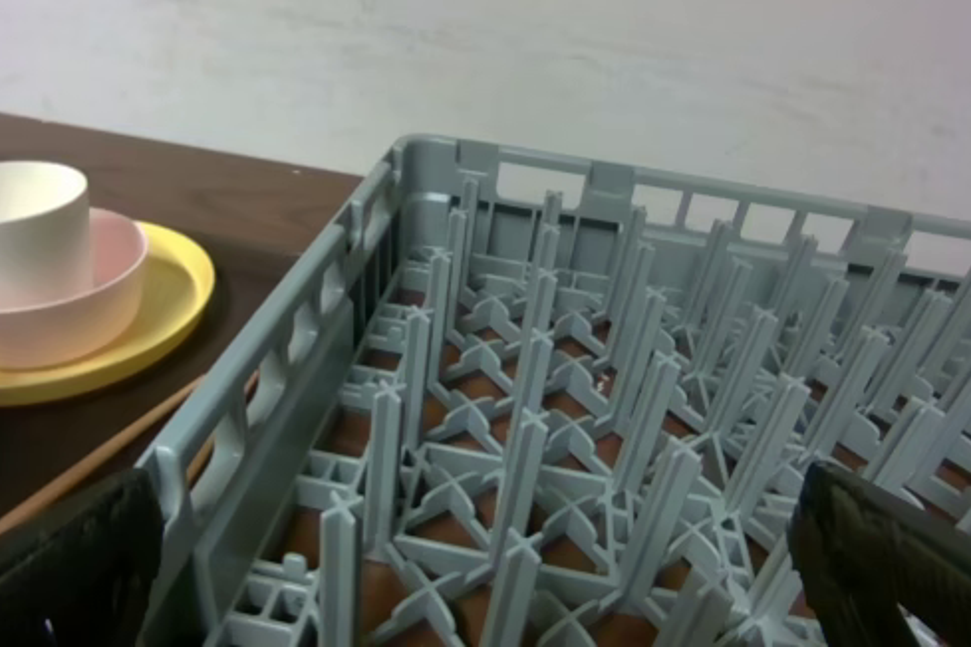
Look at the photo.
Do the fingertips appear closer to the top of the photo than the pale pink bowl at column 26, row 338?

no

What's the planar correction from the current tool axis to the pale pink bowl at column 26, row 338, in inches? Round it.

9 inches left; 3 inches down

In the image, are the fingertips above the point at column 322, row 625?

yes

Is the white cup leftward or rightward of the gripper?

left

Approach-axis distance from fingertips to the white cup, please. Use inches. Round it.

8 inches

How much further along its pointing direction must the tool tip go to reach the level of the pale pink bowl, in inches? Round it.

8 inches

